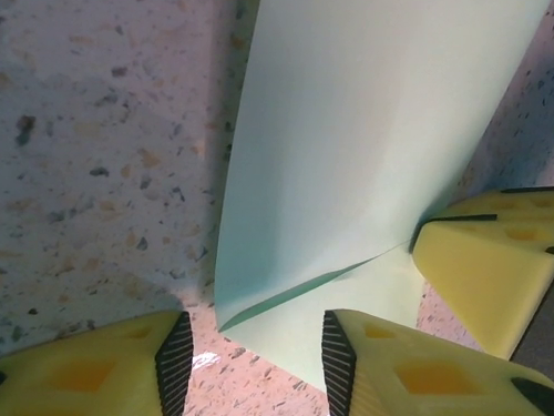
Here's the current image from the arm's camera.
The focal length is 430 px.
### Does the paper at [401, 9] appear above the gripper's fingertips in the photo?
Yes.

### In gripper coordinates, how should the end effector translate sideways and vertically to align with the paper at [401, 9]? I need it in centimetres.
The gripper should go 3.1 centimetres to the right and 6.1 centimetres up.

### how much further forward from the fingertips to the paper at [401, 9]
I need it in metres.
Still 0.031 metres.

